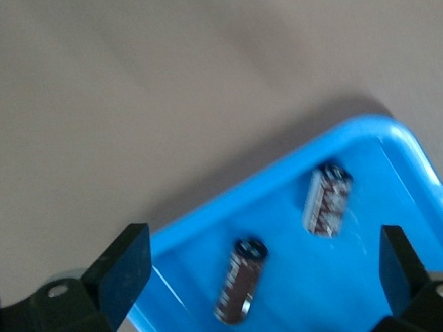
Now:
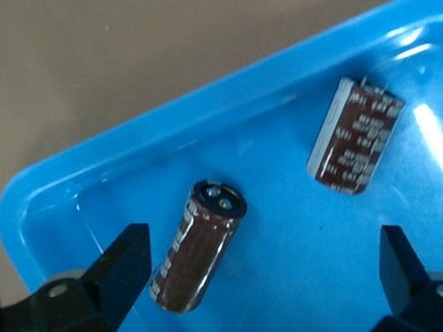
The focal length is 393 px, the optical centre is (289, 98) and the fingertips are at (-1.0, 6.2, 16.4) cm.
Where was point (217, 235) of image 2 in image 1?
[254, 274]
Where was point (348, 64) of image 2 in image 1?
[318, 162]
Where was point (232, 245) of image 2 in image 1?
[263, 279]
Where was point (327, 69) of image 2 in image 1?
[305, 166]
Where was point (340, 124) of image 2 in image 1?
[316, 198]
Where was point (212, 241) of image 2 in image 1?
[251, 278]
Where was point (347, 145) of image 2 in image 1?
[322, 210]
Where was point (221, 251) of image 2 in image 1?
[257, 283]
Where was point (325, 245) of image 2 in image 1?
[319, 273]
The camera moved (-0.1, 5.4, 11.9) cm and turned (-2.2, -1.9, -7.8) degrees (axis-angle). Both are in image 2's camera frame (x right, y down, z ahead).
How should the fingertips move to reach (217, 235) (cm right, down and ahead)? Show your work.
In image 1: (254, 274)
Lens distortion: small
Corrected for the turn = (254, 274) rotated by (2.2, 1.9, 7.8) degrees = (245, 250)
Disparity in x = 245 - 217 = 28 px
Pixels from centre = 245 - 289 = -44 px
Depth = (focal length * move right - pixels from centre * move ahead) / disparity = (393 * (-0.1) - (-44) * 11.9) / 28 = (-39.3 - (-523.6)) / 28 = 484.3 / 28 = 17.3 cm
Right of the camera = (x - centre x) * depth / focal length = (217 - 289) * 17.3 / 393 = -3.2 cm
Down from the camera = (y - centre y) * depth / focal length = (235 - 98) * 17.3 / 393 = 6.0 cm
Offset = (right, down, depth) - fingertips = (-3.2, 6.0, 17.3) - (-1.0, 6.2, 16.4) = (-2.2, -0.2, 0.9) cm
If I closed now, would that point be between the fingertips? maybe
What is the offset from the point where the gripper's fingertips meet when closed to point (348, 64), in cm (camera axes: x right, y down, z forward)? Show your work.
In image 1: (318, 162)
Lens distortion: small
Corrected for the turn = (318, 162) rotated by (2.2, 1.9, 7.8) degrees = (323, 151)
Disparity in y = 151 - 64 = 87 px
Pixels from centre = 151 - 98 = 53 px
Depth = (focal length * move down - pixels from centre * move ahead) / disparity = (393 * 5.4 - 53 * 11.9) / 87 = (2122.2 - 630.7) / 87 = 1491.5 / 87 = 17.1 cm
Right of the camera = (x - centre x) * depth / focal length = (348 - 289) * 17.1 / 393 = 2.6 cm
Down from the camera = (y - centre y) * depth / focal length = (64 - 98) * 17.1 / 393 = -1.5 cm
Offset = (right, down, depth) - fingertips = (2.6, -1.5, 17.1) - (-1.0, 6.2, 16.4) = (3.6, -7.7, 0.7) cm
If I closed now, would that point be between the fingertips? no
